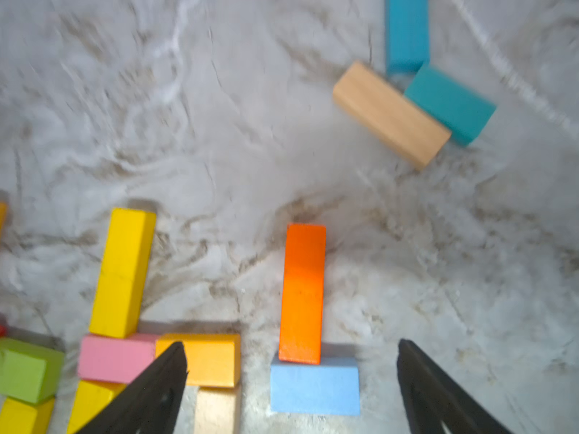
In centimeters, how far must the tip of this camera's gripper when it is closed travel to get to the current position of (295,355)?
8.3

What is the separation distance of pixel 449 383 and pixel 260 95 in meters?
0.212

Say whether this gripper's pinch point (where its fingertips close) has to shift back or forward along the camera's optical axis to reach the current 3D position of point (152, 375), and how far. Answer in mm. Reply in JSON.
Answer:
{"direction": "back", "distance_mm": 19}

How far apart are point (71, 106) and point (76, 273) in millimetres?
145

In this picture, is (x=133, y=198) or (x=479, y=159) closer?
(x=479, y=159)

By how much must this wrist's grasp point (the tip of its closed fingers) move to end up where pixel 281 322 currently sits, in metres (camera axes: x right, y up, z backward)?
(-0.008, -0.019, -0.077)

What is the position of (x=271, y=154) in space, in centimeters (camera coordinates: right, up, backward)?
(-1.5, 4.9, -20.2)

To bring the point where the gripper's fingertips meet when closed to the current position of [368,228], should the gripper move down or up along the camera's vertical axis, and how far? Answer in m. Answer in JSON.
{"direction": "up", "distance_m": 0.042}

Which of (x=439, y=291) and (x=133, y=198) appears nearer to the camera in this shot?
(x=439, y=291)

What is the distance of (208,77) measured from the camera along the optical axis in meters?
0.217

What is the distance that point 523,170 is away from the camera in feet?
0.585

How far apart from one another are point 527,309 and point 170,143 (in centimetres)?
29.9

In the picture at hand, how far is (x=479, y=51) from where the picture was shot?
19.3 cm

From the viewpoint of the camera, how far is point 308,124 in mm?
202

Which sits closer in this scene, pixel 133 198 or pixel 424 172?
pixel 424 172

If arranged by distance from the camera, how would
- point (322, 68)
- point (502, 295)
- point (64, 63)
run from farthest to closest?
point (64, 63), point (322, 68), point (502, 295)

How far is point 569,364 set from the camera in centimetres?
16.1

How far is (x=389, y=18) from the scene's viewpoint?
0.625ft

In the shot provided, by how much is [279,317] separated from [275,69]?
0.630ft

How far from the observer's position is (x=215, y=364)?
17.3cm

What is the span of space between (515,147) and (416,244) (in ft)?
0.335

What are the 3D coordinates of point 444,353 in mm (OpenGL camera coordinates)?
(109, -90, -170)

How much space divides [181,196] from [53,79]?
17.6 cm

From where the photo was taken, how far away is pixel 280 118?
0.205m

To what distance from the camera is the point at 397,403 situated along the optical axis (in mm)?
171

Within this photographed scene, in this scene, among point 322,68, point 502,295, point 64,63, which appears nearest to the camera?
point 502,295

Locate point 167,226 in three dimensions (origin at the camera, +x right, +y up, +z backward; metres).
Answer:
(-0.102, -0.008, -0.206)
